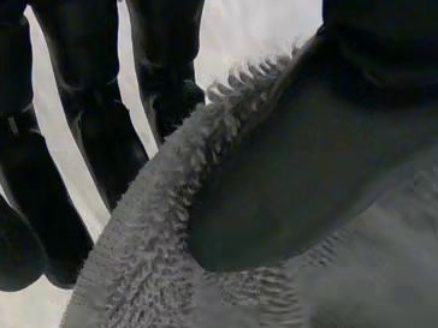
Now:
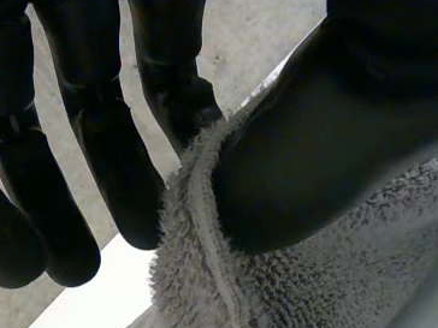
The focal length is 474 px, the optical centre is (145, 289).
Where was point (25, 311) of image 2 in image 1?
out of view
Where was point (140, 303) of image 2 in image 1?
out of view
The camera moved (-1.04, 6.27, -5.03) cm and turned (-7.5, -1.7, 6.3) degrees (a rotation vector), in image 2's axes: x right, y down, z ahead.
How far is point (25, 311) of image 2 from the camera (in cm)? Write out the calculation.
In image 1: out of view, so can't triangulate
Estimated depth ≈ 69.6 cm
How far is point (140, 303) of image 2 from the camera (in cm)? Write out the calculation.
In image 1: out of view, so can't triangulate
Estimated depth ≈ 49.3 cm
